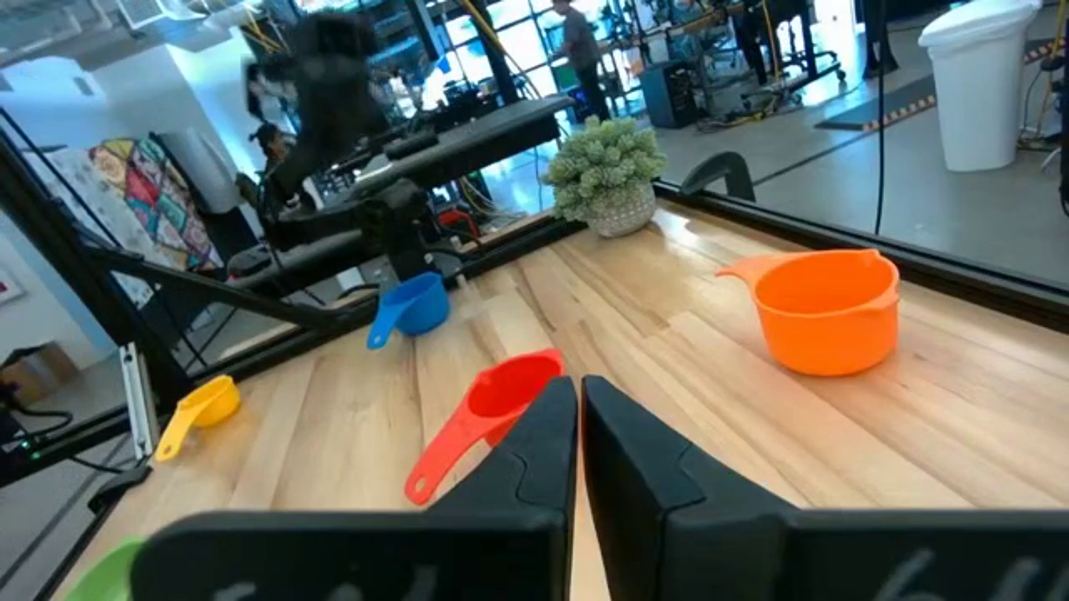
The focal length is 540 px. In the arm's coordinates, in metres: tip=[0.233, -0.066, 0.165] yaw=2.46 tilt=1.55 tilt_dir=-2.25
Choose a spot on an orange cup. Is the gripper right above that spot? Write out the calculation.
Orange cup: at (825, 292)
Where the gripper would land: below the picture
Error right in the picture ≈ 0.161 m
Error up in the picture ≈ 0.259 m
Picture right, in the arm's axes = (cos(yaw), sin(yaw)) = (cos(2.46), sin(2.46)) = (-0.777, 0.630)
Picture up, in the arm's axes = (-sin(yaw), cos(yaw)) = (-0.630, -0.777)
Move = error right · picture right + error up · picture up = 0.161 · (-0.777, 0.630) + 0.259 · (-0.630, -0.777) = (-0.288, -0.100) m
Target = tip + move = (0.233, -0.066) + (-0.288, -0.100) = (-0.055, -0.166) m
Distance to move = √((-0.288)² + (-0.100)²) = 0.305 m
Lined up (within 0.02 m)? 0.305 ≥ 0.02, so no
